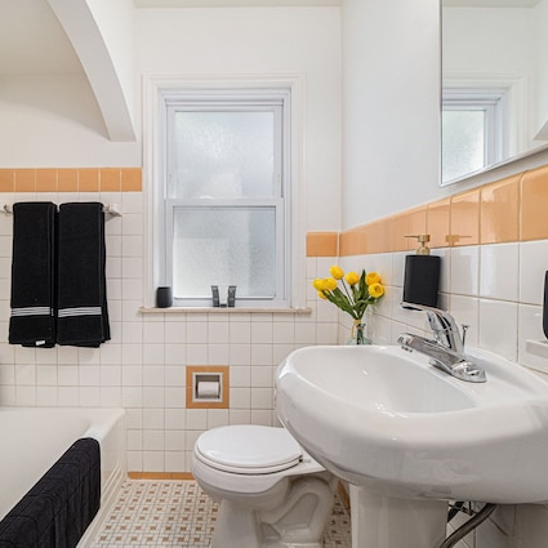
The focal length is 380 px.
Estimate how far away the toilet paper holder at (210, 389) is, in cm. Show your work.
Endpoints: (185, 386), (229, 386)
True span ≈ 22.5 cm
Span in pixels = 229 - 185 = 44 px
Distance = focal length * true span / span in pixels = 380 * 22.5 / 44 = 194.3 cm
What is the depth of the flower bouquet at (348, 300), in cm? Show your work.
Endpoints: (316, 277), (365, 343)
True span ≈ 32.6 cm
Span in pixels = sqrt((365 - 316)^2 + (343 - 277)^2) = 82 px
Distance = focal length * true span / span in pixels = 380 * 32.6 / 82 = 151.1 cm
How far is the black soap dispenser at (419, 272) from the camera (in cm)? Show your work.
Endpoints: (424, 234), (420, 306)
True span ≈ 19.5 cm
Span in pixels = sqrt((424 - 420)^2 + (306 - 234)^2) = 72 px
Distance = focal length * true span / span in pixels = 380 * 19.5 / 72 = 102.9 cm
